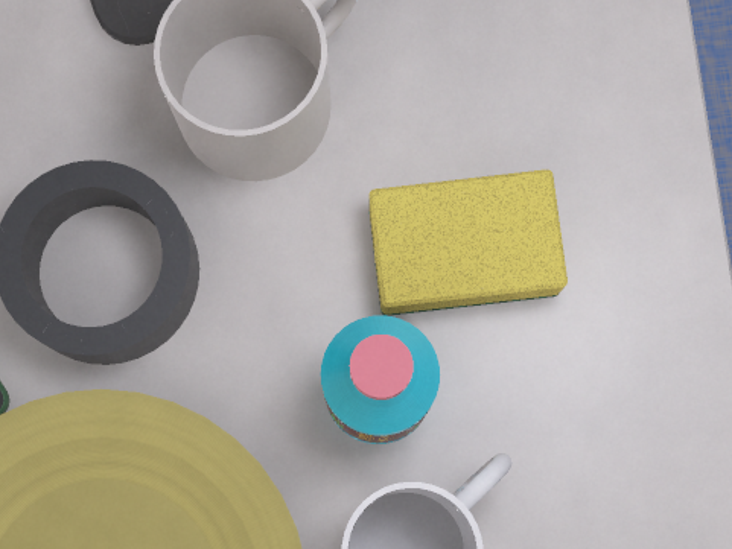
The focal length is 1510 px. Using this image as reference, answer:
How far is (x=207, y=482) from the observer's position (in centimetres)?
82.1

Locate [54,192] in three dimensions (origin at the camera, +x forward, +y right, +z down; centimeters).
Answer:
(81.0, -16.8, -4.4)

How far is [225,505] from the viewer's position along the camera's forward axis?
0.82m

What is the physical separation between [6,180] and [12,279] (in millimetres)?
83

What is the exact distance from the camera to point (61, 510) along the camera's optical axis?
826mm

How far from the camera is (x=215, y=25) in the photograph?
838 mm

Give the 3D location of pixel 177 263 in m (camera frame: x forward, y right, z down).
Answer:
(0.804, -0.101, -0.006)

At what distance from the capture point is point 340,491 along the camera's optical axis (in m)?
0.83

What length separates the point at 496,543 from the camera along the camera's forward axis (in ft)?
2.72

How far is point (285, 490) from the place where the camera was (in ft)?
2.73

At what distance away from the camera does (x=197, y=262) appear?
0.84m

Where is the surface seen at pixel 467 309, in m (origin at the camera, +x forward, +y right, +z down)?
(0.849, 0.057, 0.020)

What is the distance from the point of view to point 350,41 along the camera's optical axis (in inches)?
34.44
